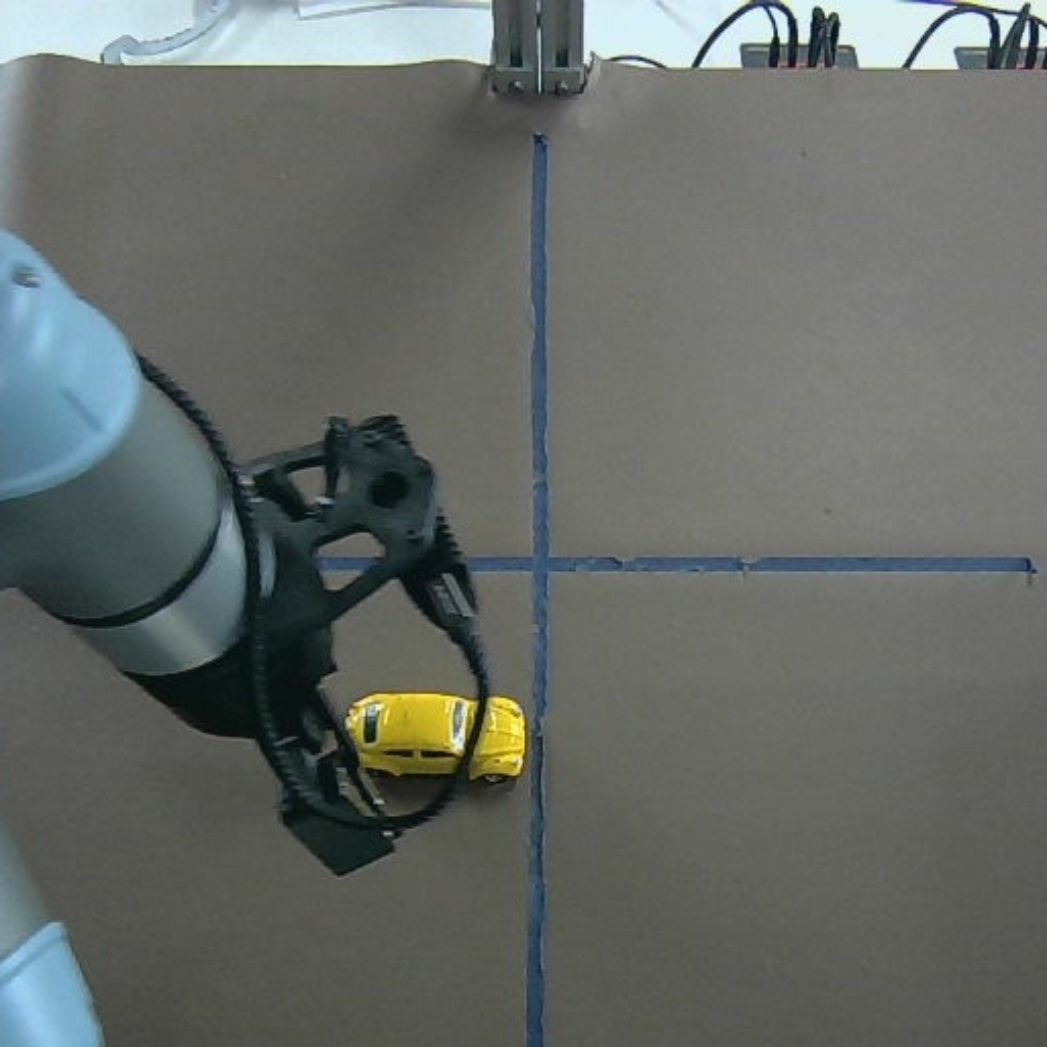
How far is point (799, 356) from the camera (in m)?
0.954
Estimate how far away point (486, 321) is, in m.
0.969
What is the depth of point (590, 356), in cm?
95.2
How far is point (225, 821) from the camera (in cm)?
83.8
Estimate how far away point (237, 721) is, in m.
0.538
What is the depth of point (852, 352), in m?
0.959
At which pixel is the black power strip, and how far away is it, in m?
(752, 37), 1.185 m
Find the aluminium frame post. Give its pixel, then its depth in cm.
(537, 47), 99.1 cm
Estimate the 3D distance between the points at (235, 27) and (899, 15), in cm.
55.9
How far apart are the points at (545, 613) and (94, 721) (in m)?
0.280
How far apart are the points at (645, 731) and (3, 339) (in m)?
0.539
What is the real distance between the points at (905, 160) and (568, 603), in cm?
42.6
